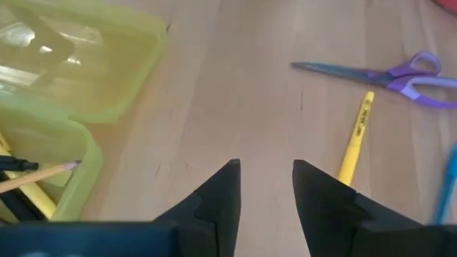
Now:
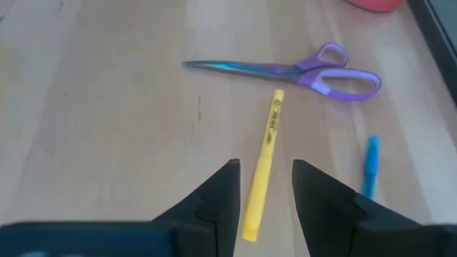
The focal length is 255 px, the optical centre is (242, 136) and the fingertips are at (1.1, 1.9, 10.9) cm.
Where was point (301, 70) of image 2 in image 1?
[392, 76]
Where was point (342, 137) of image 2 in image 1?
[426, 139]
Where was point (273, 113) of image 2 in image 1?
[363, 111]
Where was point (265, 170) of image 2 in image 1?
[353, 157]
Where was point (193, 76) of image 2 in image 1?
[297, 75]
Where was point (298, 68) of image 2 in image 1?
[390, 74]
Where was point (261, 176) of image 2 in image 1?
[349, 163]
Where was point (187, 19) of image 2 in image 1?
[294, 25]
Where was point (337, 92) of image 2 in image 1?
[426, 98]
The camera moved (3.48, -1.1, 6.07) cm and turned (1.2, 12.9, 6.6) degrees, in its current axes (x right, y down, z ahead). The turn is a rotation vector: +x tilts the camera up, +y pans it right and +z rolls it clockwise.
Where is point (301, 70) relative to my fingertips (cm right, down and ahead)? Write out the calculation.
In image 1: (392, 76)
Lens distortion: small, but there's too little parallax to triangulate reliably
Estimated depth: about 26.7 cm
Right of the camera = (x - centre x) * depth / focal length = (301 - 242) * 26.7 / 255 = 6.2 cm
Down from the camera = (y - centre y) * depth / focal length = (70 - 136) * 26.7 / 255 = -6.9 cm
Offset = (right, down, depth) - fingertips = (6.2, -6.9, 26.7) - (1.1, 1.9, 10.9) = (5.1, -8.8, 15.8) cm
Between the fingers? no
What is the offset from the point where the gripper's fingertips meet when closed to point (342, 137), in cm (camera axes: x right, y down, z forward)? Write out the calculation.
In image 1: (426, 139)
Lens distortion: small
Without the rotation = (426, 139) rotated by (-1.2, -12.9, -6.6) degrees = (349, 128)
Parallax in y = 128 - 137 = -9 px, too small to triangulate
Estimated depth: about 25.2 cm
Right of the camera = (x - centre x) * depth / focal length = (342 - 242) * 25.2 / 255 = 9.9 cm
Down from the camera = (y - centre y) * depth / focal length = (137 - 136) * 25.2 / 255 = 0.1 cm
Offset = (right, down, depth) - fingertips = (9.9, 0.1, 25.2) - (1.1, 1.9, 10.9) = (8.8, -1.8, 14.3) cm
Between the fingers? no
